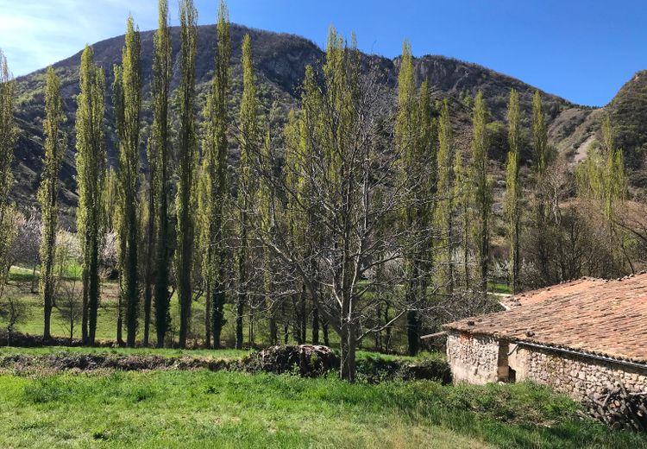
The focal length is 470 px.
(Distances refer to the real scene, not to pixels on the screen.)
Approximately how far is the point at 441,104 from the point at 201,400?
115 feet

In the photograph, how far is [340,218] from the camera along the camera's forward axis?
999 centimetres

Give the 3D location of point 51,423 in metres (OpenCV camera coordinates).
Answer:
(-3.64, 2.66, 6.32)

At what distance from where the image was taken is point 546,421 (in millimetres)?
7992

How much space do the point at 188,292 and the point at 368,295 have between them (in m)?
12.2

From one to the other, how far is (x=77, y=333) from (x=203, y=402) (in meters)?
22.7

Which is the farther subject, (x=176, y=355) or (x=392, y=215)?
(x=392, y=215)

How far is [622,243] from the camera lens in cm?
2839

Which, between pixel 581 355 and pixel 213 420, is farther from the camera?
pixel 581 355

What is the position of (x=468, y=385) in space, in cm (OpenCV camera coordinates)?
(365, 404, 1187)

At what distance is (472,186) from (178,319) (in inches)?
790

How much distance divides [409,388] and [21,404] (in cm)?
669

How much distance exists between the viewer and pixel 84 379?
908 centimetres

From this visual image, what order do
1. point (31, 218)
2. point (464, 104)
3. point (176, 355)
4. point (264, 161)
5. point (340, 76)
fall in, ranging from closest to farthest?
point (264, 161) < point (340, 76) < point (176, 355) < point (31, 218) < point (464, 104)

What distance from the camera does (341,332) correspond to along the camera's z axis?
8789 millimetres

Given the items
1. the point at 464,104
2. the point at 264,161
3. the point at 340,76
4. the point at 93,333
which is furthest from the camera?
the point at 464,104

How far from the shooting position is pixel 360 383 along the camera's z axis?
926cm

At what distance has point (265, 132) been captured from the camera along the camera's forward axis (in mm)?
24656

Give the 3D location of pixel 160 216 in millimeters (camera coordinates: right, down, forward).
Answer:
(-8454, -426, 24562)

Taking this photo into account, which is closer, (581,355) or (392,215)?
(581,355)

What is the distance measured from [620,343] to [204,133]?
21.4m

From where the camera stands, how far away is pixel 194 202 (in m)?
25.2

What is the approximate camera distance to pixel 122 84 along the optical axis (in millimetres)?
25203
